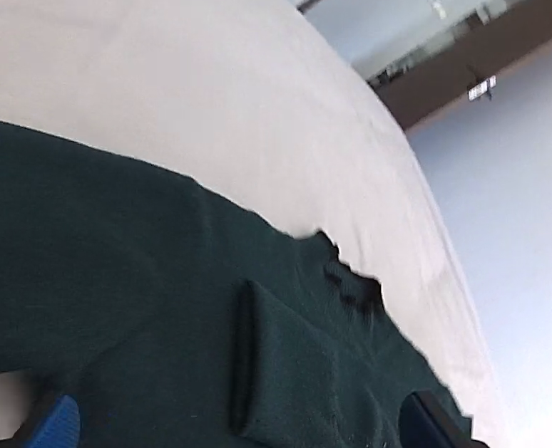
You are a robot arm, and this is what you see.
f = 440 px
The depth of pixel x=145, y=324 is 200 millimetres.
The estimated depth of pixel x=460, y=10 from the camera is 3539 millimetres.
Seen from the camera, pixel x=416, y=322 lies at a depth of 567 millimetres.
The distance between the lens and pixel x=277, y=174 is 449 millimetres.
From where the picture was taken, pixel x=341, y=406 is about 296 millimetres away.
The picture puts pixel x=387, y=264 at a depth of 582 millimetres.
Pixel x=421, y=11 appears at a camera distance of 3506 millimetres.
